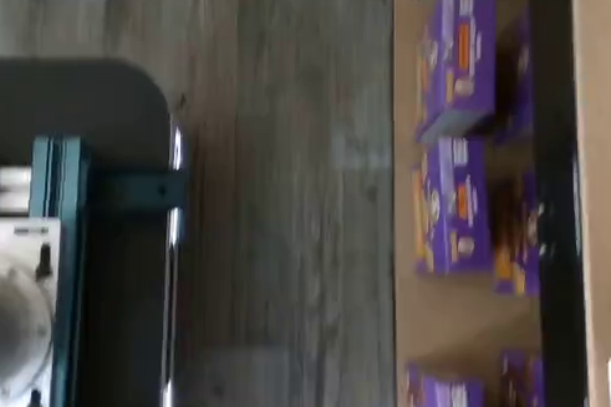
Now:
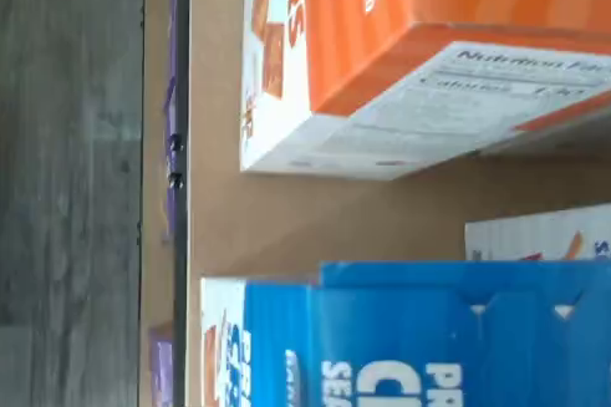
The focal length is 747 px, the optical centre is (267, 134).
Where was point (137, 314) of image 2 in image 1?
[390, 344]
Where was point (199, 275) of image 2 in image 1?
[606, 359]
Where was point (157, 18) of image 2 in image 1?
[408, 45]
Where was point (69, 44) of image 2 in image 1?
[318, 73]
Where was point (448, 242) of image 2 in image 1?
out of view
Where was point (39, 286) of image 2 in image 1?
[294, 311]
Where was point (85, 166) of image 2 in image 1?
[335, 193]
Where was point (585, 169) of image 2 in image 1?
out of view
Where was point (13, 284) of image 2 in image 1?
[270, 307]
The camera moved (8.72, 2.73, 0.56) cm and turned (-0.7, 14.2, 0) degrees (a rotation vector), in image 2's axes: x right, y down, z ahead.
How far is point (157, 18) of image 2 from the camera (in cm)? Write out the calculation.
Match in image 1: (408, 45)
Lens distortion: small
Corrected for the turn = (408, 45) rotated by (0.7, -14.2, 0) degrees = (221, 37)
Disparity in x = 221 - 157 = 64 px
Pixels from centre = 221 - 267 = -46 px
Depth = (focal length * move right - pixels from centre * move ahead) / disparity = (747 * 8.72 - (-46) * 0.56) / 64 = (6513.84 - (-25.76)) / 64 = 6539.6 / 64 = 102.2 cm
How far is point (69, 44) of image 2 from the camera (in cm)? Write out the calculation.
Match in image 1: (318, 73)
Lens distortion: small
Corrected for the turn = (318, 73) rotated by (0.7, -14.2, 0) degrees = (131, 63)
Disparity in x = 131 - 69 = 62 px
Pixels from centre = 131 - 267 = -136 px
Depth = (focal length * move right - pixels from centre * move ahead) / disparity = (747 * 8.72 - (-136) * 0.56) / 62 = (6513.84 - (-76.16)) / 62 = 6590 / 62 = 106.3 cm
